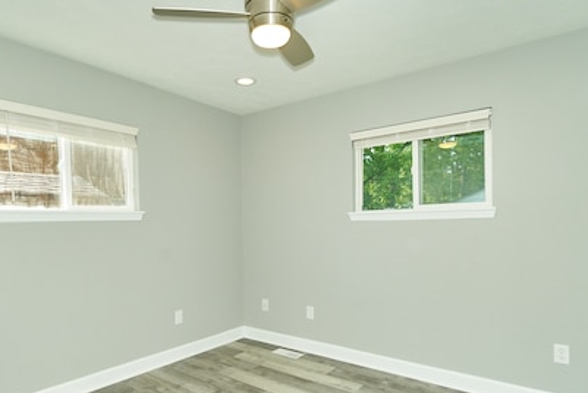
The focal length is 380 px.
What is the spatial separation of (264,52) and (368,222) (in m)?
1.63

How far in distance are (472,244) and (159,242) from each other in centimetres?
253

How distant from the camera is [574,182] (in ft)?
8.65

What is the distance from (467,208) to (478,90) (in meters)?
0.85

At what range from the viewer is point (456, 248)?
2.99 meters

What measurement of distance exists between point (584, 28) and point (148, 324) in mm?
3732

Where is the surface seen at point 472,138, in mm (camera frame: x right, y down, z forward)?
(1298, -408, 3041)

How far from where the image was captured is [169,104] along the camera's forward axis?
347cm

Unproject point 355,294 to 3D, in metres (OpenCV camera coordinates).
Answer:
(0.53, 0.89, 3.43)

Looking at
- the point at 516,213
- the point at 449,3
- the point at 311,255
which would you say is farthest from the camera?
the point at 311,255

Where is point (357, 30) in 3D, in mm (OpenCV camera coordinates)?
(365, -1003, 2501)

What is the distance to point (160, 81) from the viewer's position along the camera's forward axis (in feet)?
10.5

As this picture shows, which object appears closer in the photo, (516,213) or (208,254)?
(516,213)

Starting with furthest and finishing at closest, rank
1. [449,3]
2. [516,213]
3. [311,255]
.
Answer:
[311,255]
[516,213]
[449,3]

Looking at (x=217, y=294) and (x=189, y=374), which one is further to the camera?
(x=217, y=294)

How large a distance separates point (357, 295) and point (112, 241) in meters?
2.14

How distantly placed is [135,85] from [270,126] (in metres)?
1.40

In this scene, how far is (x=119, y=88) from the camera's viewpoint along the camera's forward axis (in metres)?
3.05

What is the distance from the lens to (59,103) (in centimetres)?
265

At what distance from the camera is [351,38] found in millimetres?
2611

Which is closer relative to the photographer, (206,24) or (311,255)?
(206,24)

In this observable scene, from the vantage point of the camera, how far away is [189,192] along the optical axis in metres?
3.62

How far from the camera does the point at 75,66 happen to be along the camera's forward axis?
2764mm
